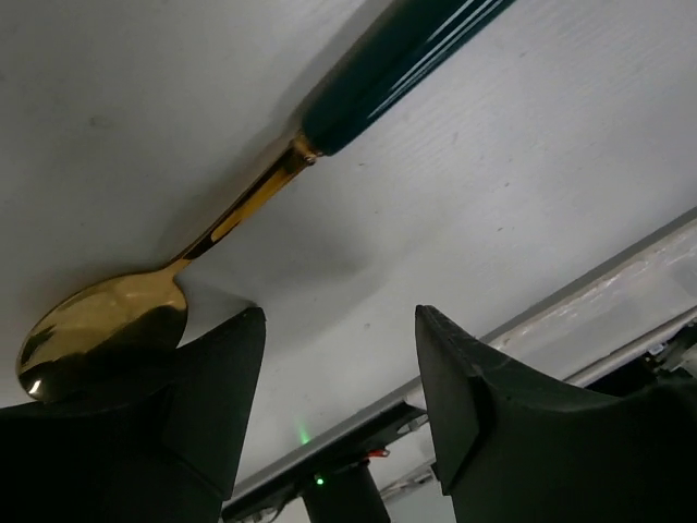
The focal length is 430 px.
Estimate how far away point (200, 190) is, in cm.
9.7
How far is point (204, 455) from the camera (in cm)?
9.4
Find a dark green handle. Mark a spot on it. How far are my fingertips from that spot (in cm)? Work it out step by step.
Where the fingertips would meet: at (334, 314), depth ≈ 14.9 cm
Dark green handle: at (417, 35), depth ≈ 8.2 cm
Ahead = object depth − fingertip depth = 8.2 − 14.9 = -6.7 cm
Right of the fingertips ≈ 1.9 cm
Down from the fingertips ≈ -6.1 cm
Distance = √(ahead² + right² + down²) = √((-6.7)² + 1.9² + (-6.1)²) = 9.3 cm
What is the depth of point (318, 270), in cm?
14.3
